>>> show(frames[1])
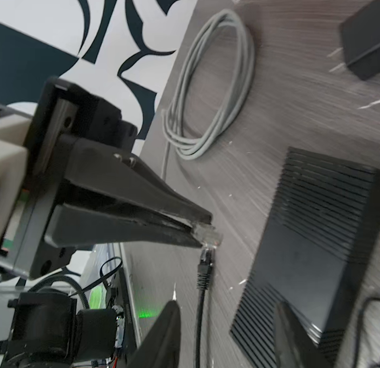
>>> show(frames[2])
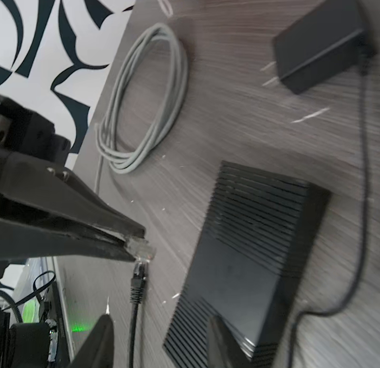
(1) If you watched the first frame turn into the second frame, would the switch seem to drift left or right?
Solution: left
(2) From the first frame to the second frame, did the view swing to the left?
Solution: no
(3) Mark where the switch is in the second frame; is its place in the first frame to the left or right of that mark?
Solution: right
